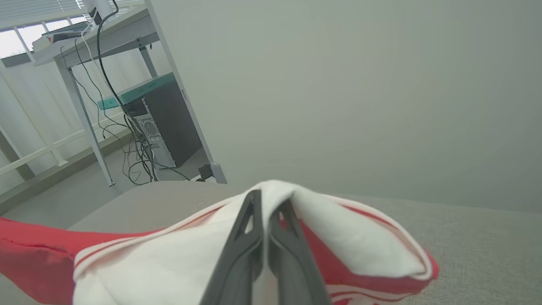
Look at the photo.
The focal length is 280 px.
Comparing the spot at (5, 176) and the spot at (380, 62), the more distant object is the spot at (5, 176).
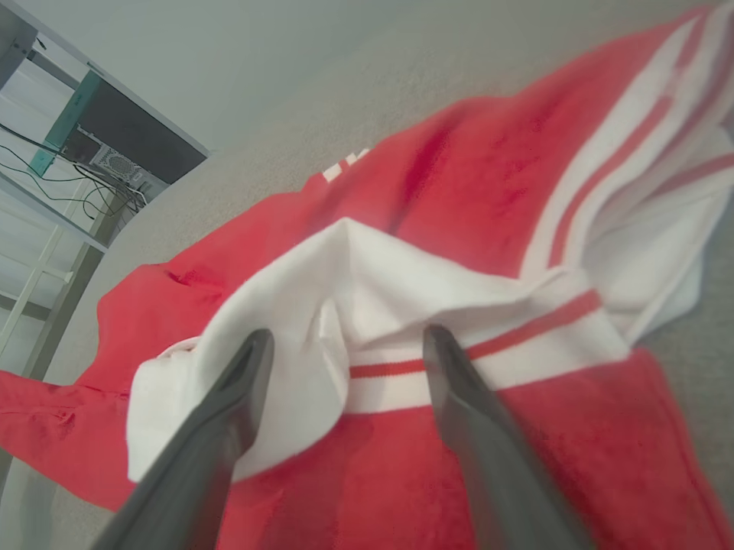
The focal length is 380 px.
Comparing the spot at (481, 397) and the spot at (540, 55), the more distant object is the spot at (540, 55).
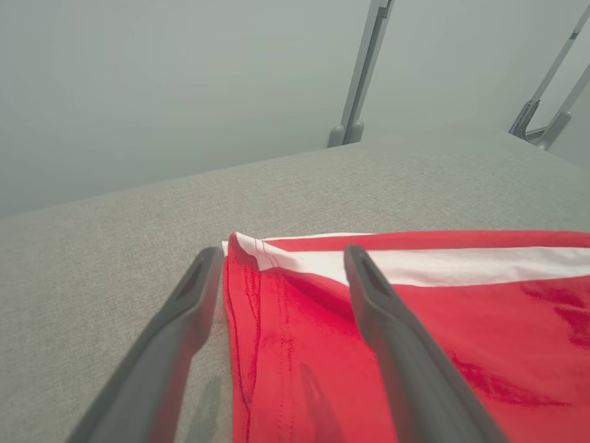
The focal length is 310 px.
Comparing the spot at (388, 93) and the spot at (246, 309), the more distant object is the spot at (388, 93).
